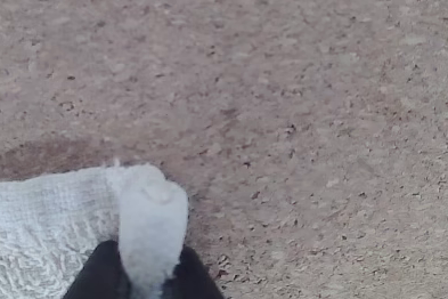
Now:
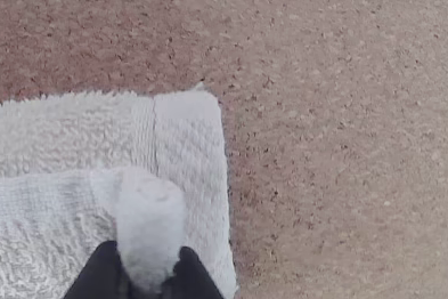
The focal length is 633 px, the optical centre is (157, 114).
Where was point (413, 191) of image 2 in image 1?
out of view
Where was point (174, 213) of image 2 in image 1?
moved
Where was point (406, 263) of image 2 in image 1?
out of view
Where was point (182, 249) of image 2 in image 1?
on the gripper
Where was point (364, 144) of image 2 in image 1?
out of view
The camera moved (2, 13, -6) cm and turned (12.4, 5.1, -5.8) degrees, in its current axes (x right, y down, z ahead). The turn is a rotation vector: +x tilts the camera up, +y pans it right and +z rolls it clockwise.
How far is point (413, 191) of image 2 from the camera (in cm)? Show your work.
In image 1: out of view, so can't triangulate
Depth: about 15.9 cm
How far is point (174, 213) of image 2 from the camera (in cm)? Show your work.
In image 1: it moved, so can't triangulate
Depth: about 9.2 cm
